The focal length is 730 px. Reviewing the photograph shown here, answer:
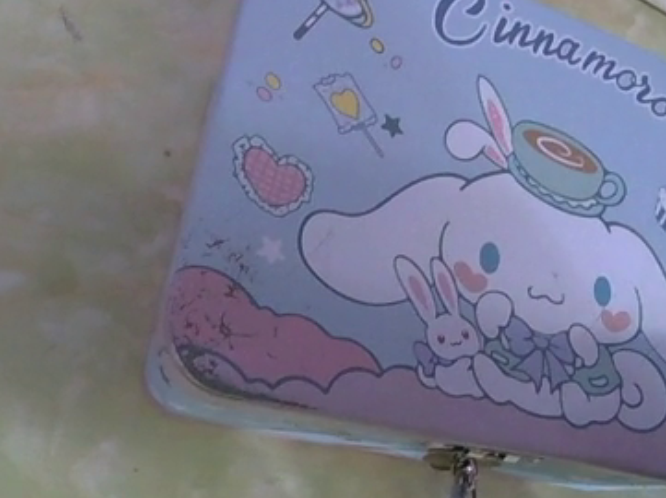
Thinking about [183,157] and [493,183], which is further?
[183,157]

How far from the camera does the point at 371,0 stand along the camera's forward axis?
0.189 metres

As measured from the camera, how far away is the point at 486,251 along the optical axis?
178 millimetres

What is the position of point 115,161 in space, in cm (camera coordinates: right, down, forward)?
(-6.7, -2.7, 23.2)

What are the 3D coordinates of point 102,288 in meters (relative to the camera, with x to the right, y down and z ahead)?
(-0.067, 0.012, 0.219)

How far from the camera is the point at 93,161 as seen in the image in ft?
0.754

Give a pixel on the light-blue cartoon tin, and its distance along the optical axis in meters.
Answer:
(484, 192), 0.183 meters

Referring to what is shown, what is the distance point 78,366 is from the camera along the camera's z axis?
0.210 m

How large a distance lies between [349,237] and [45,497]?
0.111m

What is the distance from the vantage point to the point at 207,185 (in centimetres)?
16.0

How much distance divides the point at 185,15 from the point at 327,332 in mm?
147

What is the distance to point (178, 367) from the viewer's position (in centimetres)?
14.8

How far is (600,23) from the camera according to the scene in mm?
327

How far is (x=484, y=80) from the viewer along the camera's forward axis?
0.635ft

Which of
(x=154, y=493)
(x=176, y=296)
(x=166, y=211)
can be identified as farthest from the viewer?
(x=166, y=211)

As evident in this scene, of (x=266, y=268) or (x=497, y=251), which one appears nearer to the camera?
(x=266, y=268)

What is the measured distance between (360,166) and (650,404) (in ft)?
0.319

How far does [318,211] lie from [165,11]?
12.6cm
